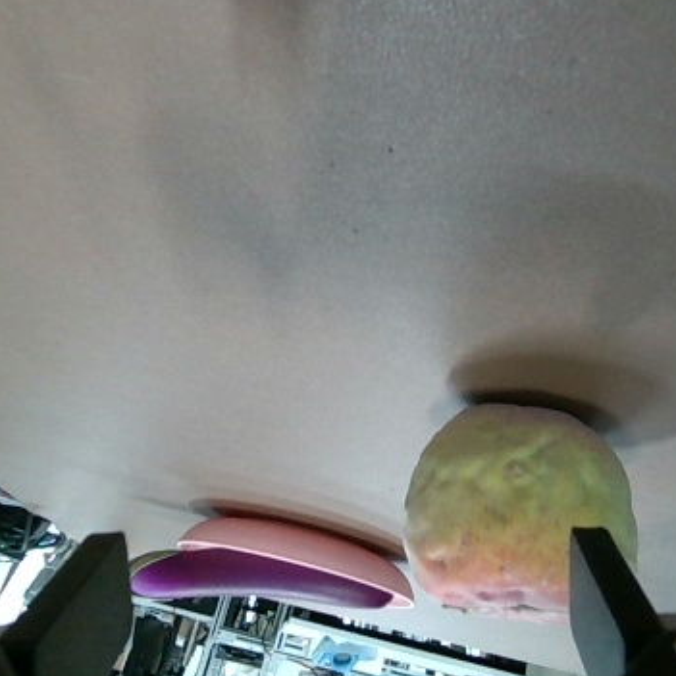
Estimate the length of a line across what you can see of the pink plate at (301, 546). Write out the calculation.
Actual size ≈ 16.7 cm
Edges: (194, 526), (405, 578)
Size in the image = √((405 - 194)² + (578 - 526)²) = 217 px
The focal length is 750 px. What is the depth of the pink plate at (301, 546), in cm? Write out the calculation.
Depth = focal length · actual size / size in the image = 750 · 16.7 / 217 = 57.7 cm
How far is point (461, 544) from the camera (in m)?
0.216
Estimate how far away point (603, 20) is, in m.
0.116
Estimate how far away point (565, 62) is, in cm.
12.5
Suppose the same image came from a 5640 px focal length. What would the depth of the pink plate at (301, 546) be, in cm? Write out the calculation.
Depth = focal length · actual size / size in the image = 5640 · 16.7 / 217 = 434.0 cm
